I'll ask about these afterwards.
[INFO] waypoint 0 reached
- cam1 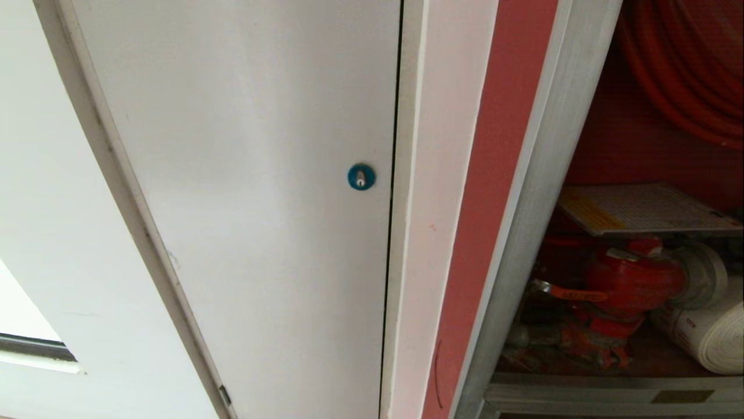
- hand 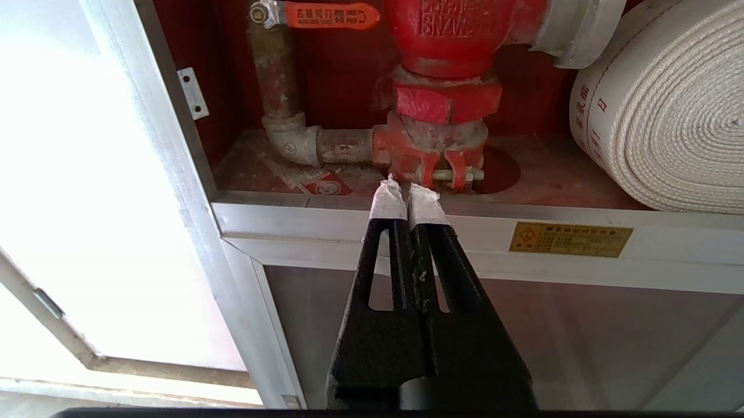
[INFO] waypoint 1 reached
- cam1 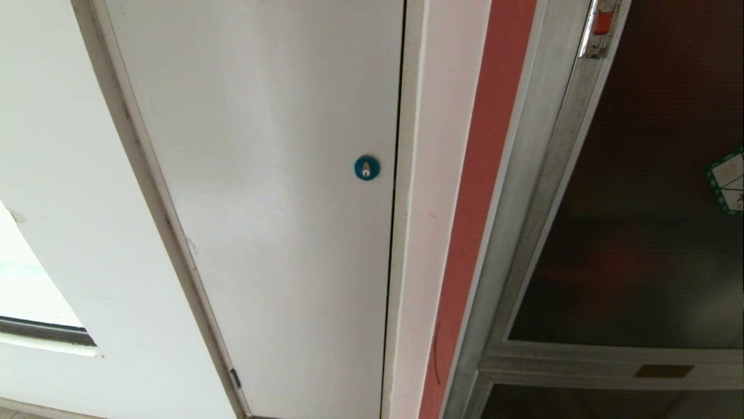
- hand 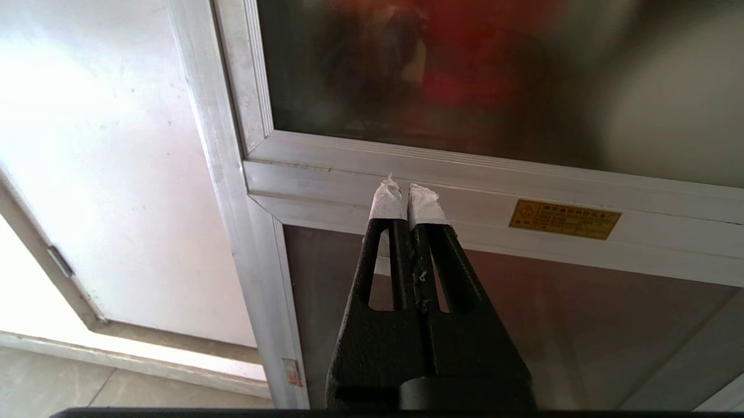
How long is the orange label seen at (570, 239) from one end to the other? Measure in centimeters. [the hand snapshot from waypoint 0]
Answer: 9.2 cm.
